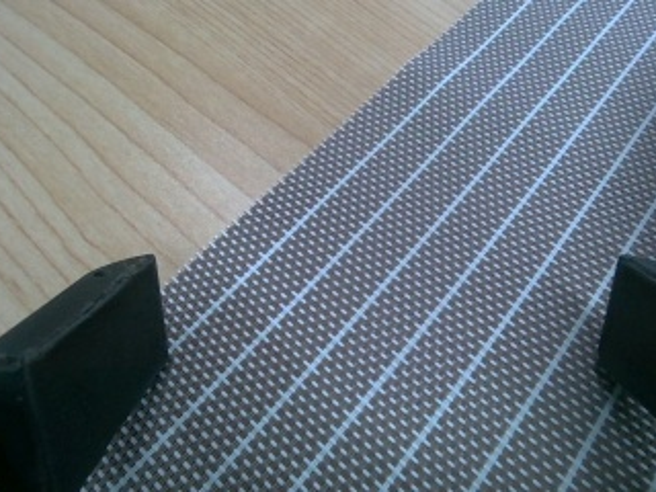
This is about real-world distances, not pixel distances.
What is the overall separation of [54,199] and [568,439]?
13.1cm

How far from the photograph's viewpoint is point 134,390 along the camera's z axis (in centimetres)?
7.5

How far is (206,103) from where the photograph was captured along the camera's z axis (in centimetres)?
12.9

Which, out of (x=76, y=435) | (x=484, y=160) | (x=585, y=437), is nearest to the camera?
(x=76, y=435)

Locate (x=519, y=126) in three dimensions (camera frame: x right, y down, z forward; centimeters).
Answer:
(5.3, -3.3, 12.1)

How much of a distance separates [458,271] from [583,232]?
33mm

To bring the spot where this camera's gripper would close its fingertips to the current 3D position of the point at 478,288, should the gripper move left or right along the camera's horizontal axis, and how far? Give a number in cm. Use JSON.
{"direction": "right", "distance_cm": 2.2}

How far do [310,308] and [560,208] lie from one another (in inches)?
2.63

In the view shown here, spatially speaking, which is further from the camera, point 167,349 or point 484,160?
point 484,160

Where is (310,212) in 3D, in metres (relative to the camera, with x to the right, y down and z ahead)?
(-0.004, -0.008, 0.111)

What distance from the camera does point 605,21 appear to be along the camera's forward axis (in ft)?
0.457

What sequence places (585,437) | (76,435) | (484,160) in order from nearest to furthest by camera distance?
1. (76,435)
2. (585,437)
3. (484,160)

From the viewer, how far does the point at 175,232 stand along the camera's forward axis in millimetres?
110

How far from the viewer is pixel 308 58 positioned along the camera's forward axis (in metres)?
0.136

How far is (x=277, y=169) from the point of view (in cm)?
11.7

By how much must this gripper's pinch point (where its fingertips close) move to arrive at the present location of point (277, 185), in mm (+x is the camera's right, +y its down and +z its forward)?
(-25, -22, 3)

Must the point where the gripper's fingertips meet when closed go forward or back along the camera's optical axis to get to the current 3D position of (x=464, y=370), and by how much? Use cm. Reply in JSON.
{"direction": "back", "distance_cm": 2.0}

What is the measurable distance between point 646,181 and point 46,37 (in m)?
0.182

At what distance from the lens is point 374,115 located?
0.407 feet

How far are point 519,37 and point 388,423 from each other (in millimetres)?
121

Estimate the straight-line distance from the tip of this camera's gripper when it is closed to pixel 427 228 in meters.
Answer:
0.017

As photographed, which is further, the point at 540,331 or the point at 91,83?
the point at 91,83

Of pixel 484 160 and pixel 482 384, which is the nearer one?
pixel 482 384

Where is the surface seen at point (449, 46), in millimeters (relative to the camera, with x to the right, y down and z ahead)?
(38, -62, 136)

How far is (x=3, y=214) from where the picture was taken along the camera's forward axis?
11.4 centimetres

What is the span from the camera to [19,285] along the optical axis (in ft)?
0.345

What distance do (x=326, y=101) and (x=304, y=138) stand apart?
15 millimetres
